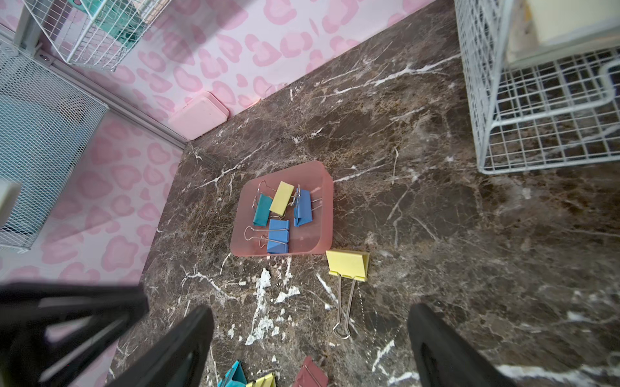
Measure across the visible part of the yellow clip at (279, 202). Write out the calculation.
Actual span ≈ 5.0 cm
Edges: (275, 213), (288, 184)
Apparent span = √((288 - 275)² + (213 - 184)²) = 32 px
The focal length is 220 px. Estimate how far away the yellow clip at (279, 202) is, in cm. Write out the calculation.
Depth = focal length · actual span / apparent span = 220 · 5.0 / 32 = 34.4 cm
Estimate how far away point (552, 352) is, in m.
0.170
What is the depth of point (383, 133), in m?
0.331
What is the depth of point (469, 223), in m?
0.230
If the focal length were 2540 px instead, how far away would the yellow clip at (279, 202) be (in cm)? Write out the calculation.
Depth = focal length · actual span / apparent span = 2540 · 5.0 / 32 = 396.9 cm
